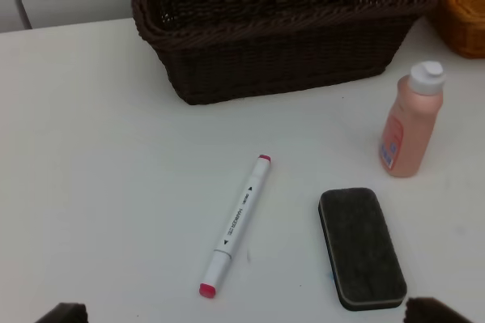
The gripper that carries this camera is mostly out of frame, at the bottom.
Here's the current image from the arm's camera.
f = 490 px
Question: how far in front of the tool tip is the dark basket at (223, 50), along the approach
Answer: 40.0 centimetres

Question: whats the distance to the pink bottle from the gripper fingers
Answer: 35.6 centimetres

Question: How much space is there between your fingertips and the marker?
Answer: 31.0 centimetres

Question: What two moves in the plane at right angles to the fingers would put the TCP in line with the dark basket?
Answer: left 0.8 centimetres, then up 1.9 centimetres

